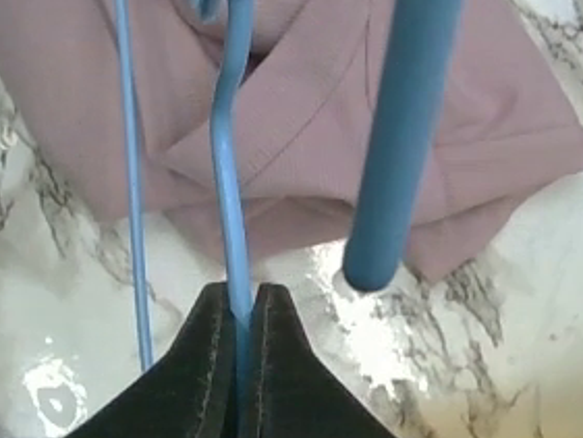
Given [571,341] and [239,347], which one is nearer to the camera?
[239,347]

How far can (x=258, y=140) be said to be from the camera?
26.4 cm

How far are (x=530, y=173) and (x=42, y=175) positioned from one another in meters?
0.198

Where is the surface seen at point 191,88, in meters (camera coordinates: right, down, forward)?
(-0.036, -0.047, 0.290)

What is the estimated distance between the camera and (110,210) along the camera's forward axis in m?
0.311

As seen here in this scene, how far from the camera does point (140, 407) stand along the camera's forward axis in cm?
9.0

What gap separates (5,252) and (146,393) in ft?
0.838

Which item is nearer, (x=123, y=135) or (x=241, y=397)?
(x=241, y=397)

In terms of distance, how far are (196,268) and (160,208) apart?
0.038m

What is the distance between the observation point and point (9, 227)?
0.330 metres

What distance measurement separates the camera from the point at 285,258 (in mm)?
342

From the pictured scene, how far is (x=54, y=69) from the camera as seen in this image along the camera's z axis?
0.303m

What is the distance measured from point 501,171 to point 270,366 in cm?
24.2

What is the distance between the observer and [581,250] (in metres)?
0.358

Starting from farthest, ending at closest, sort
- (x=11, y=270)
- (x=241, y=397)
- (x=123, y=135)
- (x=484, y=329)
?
(x=484, y=329) > (x=11, y=270) > (x=123, y=135) > (x=241, y=397)

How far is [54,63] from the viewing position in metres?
0.303

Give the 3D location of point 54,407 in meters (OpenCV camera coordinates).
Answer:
(-0.096, 0.076, 0.330)

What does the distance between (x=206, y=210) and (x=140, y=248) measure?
31 millimetres

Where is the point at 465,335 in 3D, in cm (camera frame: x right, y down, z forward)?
(7.4, 5.0, 35.1)

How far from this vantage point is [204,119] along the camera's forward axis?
287 mm

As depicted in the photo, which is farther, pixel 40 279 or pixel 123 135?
pixel 40 279

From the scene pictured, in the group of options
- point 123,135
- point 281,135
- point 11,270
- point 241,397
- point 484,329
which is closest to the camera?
point 241,397

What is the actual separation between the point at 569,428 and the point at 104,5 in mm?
259
